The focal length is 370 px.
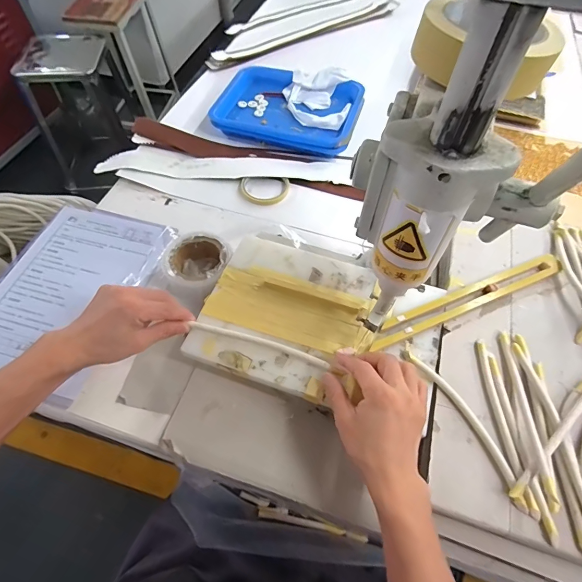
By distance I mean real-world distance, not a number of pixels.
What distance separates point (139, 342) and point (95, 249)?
258 millimetres

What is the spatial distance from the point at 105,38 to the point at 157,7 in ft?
1.660

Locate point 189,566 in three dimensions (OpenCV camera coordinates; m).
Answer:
(-0.143, 0.388, 0.526)

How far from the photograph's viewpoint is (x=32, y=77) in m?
1.226

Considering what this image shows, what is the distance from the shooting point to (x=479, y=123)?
0.221 meters

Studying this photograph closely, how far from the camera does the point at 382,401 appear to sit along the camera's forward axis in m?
0.357

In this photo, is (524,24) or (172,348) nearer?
(524,24)

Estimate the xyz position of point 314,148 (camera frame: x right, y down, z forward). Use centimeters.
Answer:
(4.5, -27.6, 72.4)

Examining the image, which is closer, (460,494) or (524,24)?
(524,24)

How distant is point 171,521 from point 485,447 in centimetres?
47.9

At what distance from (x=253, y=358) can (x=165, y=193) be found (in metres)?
0.384

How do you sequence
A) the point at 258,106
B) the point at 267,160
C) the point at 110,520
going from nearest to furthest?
the point at 267,160, the point at 258,106, the point at 110,520

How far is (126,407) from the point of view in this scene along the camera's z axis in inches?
18.68

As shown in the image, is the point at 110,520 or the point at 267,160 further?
the point at 110,520

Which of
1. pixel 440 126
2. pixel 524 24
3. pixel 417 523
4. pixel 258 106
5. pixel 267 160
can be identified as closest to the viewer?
pixel 524 24

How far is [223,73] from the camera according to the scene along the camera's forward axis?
0.858 metres

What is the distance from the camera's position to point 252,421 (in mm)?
465

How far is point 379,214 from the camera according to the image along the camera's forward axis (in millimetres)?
312

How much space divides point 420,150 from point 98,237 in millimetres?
544

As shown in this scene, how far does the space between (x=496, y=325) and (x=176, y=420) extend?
1.378ft

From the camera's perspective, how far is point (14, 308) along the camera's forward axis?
1.780 ft

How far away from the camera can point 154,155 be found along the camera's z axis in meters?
0.697

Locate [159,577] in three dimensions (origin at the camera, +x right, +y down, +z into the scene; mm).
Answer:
(-180, 392, 510)
